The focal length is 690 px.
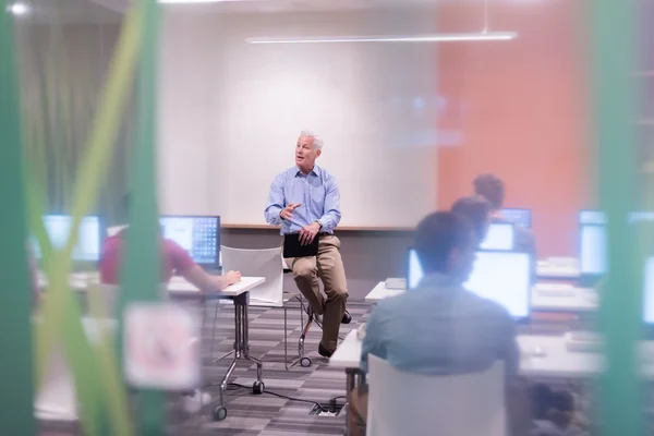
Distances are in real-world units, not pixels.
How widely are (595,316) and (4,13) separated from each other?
73.3 inches

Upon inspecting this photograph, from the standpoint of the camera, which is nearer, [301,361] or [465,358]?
[465,358]

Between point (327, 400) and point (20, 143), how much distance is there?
8.53ft

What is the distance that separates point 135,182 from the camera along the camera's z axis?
6.47 ft

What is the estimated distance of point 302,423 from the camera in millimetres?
3732

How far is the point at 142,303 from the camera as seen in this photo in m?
1.96

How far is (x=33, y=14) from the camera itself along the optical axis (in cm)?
208

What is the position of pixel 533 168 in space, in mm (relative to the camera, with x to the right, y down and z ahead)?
(508, -122, 1687)

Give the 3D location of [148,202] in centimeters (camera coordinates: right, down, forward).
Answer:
(-51, -5, 196)

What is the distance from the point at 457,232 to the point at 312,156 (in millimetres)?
3164

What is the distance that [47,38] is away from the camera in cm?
209

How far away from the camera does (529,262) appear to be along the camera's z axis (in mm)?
2348

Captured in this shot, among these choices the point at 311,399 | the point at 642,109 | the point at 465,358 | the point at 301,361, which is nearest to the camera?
the point at 642,109

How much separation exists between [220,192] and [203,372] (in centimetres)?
59

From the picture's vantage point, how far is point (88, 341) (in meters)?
2.03

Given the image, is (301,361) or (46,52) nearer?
(46,52)

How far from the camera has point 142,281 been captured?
1.96 meters

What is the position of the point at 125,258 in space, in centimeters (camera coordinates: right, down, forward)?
(-58, 12, 196)

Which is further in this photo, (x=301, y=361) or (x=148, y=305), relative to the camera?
(x=301, y=361)

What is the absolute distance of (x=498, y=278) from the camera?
7.66ft

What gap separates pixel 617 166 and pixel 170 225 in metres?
1.21

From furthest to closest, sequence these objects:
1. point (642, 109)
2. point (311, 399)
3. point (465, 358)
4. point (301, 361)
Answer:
1. point (301, 361)
2. point (311, 399)
3. point (465, 358)
4. point (642, 109)

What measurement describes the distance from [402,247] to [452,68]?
22.6 inches
